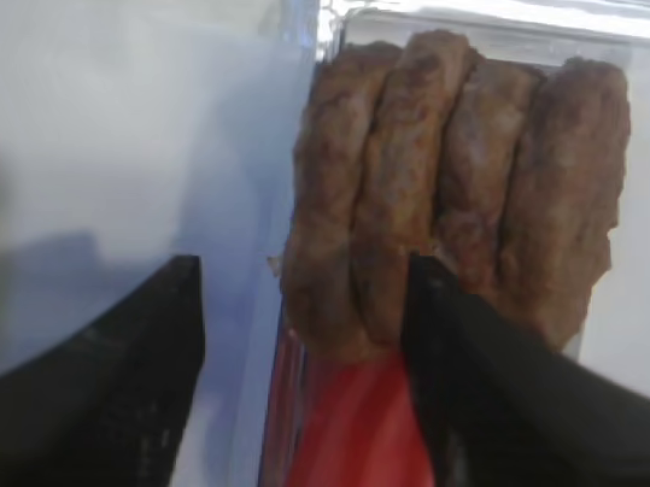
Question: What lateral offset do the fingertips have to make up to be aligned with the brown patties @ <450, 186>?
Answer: Right by 1.4 in

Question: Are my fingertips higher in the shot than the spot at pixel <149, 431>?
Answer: Yes

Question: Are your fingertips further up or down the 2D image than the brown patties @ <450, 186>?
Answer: Down

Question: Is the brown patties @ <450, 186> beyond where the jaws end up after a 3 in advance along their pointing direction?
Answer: No

